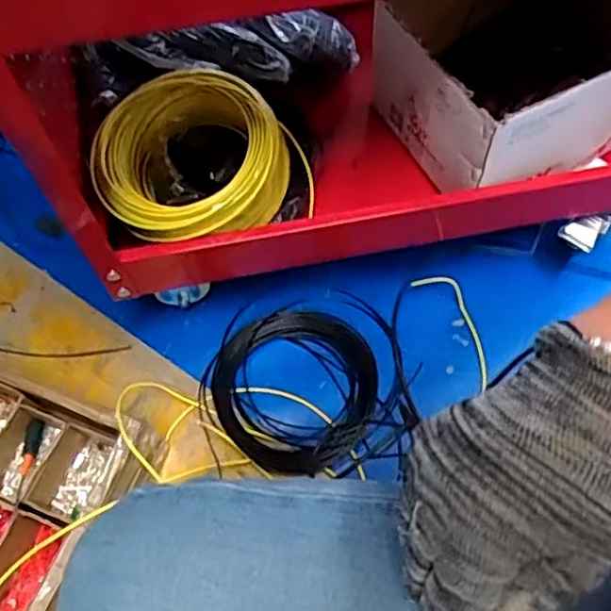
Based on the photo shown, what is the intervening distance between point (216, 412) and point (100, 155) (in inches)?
12.81

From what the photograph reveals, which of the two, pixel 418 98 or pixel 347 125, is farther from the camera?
pixel 347 125

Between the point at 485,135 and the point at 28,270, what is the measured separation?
615mm

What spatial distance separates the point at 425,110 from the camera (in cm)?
71.4

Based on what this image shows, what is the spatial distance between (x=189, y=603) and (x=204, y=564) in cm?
1.7

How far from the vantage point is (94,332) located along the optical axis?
83.9 centimetres

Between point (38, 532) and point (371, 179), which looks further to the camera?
point (371, 179)

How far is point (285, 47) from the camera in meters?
0.745

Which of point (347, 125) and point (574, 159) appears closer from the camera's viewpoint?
point (574, 159)

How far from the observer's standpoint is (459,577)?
230mm

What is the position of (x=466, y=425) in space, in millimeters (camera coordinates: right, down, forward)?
(64, 48, 258)

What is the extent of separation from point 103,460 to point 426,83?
21.41 inches

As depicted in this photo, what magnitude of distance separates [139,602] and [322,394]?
1.723ft

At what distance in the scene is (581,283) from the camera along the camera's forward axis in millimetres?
854

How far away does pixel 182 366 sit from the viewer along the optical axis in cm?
83.8

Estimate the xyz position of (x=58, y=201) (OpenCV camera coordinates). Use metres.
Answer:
(-0.272, -0.115, 0.714)

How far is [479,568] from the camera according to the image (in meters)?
0.227

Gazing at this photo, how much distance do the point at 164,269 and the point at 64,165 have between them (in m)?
0.155

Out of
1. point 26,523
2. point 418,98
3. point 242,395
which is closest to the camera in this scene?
point 26,523

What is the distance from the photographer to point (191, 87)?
705 millimetres

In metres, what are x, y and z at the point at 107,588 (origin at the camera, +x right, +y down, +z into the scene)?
(-0.090, 0.129, 0.294)

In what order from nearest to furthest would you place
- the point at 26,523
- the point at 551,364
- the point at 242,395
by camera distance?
the point at 551,364, the point at 26,523, the point at 242,395

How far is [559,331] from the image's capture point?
0.258 metres
